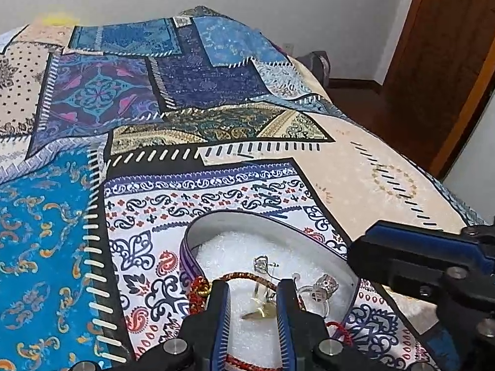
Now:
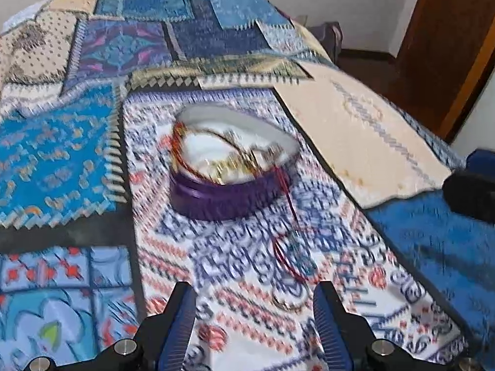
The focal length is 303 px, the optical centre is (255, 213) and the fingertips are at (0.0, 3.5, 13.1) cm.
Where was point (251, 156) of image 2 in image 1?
[298, 298]
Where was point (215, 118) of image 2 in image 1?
[236, 227]
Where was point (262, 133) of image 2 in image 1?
[305, 255]
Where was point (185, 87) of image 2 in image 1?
[182, 162]
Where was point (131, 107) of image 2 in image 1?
[115, 200]
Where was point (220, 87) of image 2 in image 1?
[228, 161]
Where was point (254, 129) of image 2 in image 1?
[290, 245]
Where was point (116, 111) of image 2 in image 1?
[94, 203]
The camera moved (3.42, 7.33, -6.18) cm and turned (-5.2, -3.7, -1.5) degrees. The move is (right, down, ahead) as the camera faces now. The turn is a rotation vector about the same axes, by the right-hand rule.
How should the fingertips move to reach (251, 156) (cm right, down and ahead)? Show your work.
In image 1: (298, 298)
Lens distortion: small
Corrected for the turn = (298, 298) rotated by (5.2, 3.7, 1.5) degrees = (315, 271)
Shift in y = 271 - 156 = 115 px
Pixels from centre = 271 - 213 = 58 px
Depth = (focal length · move down - pixels from centre · move ahead) / shift = (303 · 7.33 - 58 · (-6.18)) / 115 = (2220.99 - (-358.44)) / 115 = 2579.43 / 115 = 22.4 cm
Right of the camera = (x - centre x) · depth / focal length = (251 - 255) · 22.4 / 303 = -0.3 cm
Down from the camera = (y - centre y) · depth / focal length = (156 - 213) · 22.4 / 303 = -4.2 cm
From the fingertips = (right, down, depth) - fingertips = (-0.3, -4.2, 22.4) - (0.0, 3.5, 13.1) = (-0.3, -7.7, 9.3) cm
Would closing now pinch that exact spot? no
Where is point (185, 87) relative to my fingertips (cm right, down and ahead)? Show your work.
In image 1: (182, 162)
Lens distortion: too large to triangulate
Depth by eye ≈ 30.7 cm
Right of the camera ≈ -7.7 cm
Down from the camera ≈ -13.9 cm
From the fingertips = (right, down, depth) - fingertips = (-7.7, -13.9, 30.7) - (0.0, 3.5, 13.1) = (-7.7, -17.4, 17.6) cm
Would closing now pinch that exact spot? no
